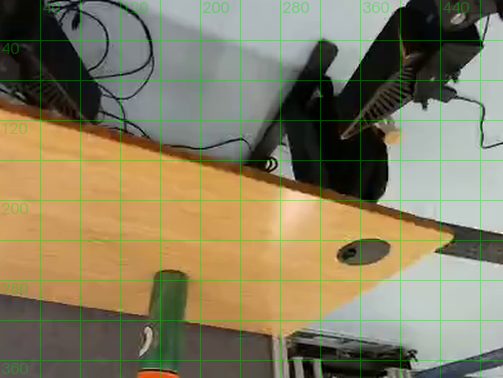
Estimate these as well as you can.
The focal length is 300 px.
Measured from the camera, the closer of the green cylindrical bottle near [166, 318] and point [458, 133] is the green cylindrical bottle near [166, 318].
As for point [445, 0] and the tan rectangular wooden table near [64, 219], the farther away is the tan rectangular wooden table near [64, 219].
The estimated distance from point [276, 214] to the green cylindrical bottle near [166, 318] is 0.29 m.
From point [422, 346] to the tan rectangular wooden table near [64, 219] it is 3.96 m.
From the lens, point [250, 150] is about 1.30 m away.
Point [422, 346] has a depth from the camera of 3.38 m.
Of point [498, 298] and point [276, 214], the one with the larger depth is point [498, 298].
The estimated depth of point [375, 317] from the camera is 2.69 m.
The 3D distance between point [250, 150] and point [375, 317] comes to 2.16 m.
